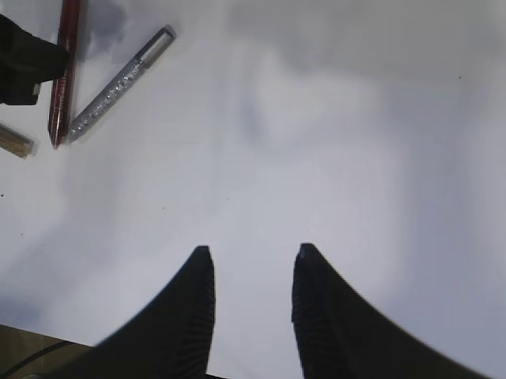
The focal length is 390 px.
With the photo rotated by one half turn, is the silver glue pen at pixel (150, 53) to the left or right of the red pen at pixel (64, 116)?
Left.
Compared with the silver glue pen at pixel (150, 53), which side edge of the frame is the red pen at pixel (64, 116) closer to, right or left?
Left.
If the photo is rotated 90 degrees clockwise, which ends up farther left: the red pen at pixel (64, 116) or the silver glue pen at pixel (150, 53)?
The red pen.
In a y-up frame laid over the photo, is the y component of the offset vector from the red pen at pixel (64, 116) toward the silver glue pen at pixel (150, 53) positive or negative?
Positive.
